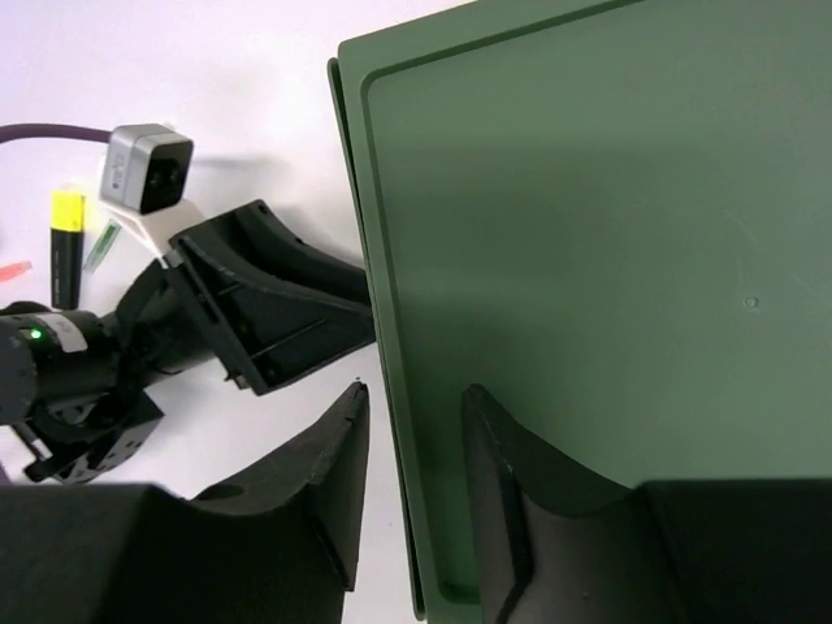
- Side of the yellow highlighter seen at (68, 202) with respect to the end effector: left or right? Format: JSON
- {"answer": "left"}
- After a 70 cm push forward along its pointing axis, is the end effector still shy of the yellow highlighter seen at (68, 202)? Format: JSON
- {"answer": false}
